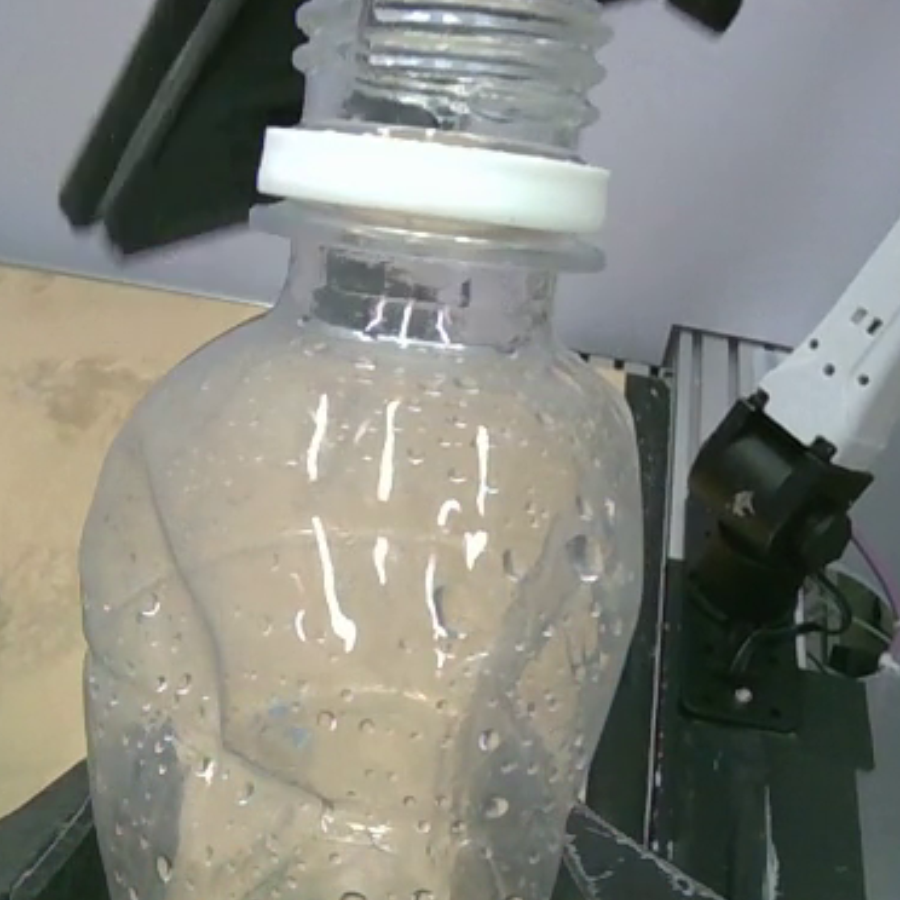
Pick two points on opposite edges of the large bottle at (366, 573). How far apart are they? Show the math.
Real size ≈ 5.1 cm
Edge pixels: (83, 580), (640, 568)
Size in the image = √((640 - 83)² + (580 - 568)²) = 557 px
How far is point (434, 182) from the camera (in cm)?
8.2
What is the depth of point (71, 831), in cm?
10.1
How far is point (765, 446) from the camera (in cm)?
56.4
